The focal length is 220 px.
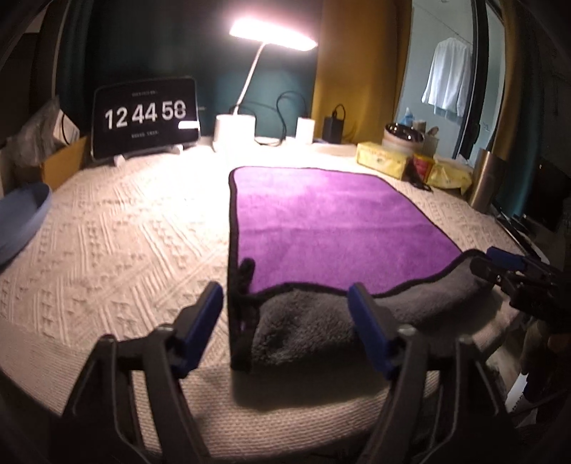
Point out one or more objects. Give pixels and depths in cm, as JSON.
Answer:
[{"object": "tabletop", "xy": [125, 232], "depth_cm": 18.8}]

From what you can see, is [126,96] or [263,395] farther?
[126,96]

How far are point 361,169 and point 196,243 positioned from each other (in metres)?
0.395

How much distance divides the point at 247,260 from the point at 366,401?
0.130 meters

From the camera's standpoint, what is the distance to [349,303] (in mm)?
110

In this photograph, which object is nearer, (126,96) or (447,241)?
(447,241)

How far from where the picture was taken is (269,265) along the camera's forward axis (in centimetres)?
18.0

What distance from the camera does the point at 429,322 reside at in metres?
0.126

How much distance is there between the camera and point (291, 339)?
0.111 m

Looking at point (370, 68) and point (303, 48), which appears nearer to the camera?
point (303, 48)

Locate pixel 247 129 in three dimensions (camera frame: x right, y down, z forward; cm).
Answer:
(-8.3, -23.1, 45.5)

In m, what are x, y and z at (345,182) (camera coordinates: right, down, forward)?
(0.107, -0.082, 0.358)

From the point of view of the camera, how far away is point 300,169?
1.268 feet

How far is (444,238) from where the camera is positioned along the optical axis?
0.252 meters

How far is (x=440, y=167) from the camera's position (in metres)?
0.426

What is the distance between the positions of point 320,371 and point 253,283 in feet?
0.266

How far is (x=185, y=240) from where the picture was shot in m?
0.195

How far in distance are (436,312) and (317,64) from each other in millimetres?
586
